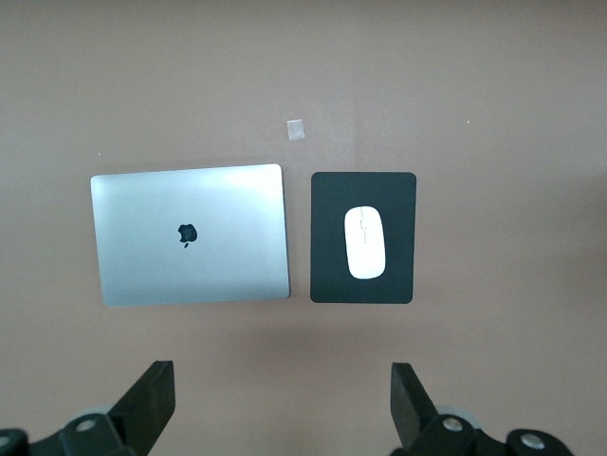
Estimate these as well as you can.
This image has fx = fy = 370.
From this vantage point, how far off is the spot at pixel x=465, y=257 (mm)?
Approximately 579 millimetres.
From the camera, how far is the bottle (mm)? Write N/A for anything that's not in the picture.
N/A
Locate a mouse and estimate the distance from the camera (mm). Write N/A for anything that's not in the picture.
x=365, y=241, 576 millimetres
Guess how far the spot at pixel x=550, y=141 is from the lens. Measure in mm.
I'd say 558 millimetres.
